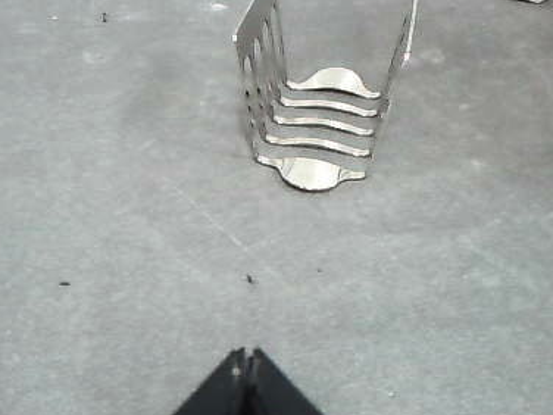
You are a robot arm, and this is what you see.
Judge whether the spot at pixel x=216, y=152 lies more than 10 cm away from the camera. Return a boolean.
True
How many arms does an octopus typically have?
An octopus typically has eight arms.
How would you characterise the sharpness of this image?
Somewhat soft and grainy.
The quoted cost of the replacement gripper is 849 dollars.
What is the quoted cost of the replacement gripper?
The quoted cost is 849 dollars.
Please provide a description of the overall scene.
A shiny, U-shaped metal object with slots rests on a grey surface near the top of the view. The surface is mostly bare, with a few small dark specks and faint marks. A dark, pointed part, likely belonging to the gripper, is visible at the bottom edge.
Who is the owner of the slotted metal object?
The photo cannot show that.
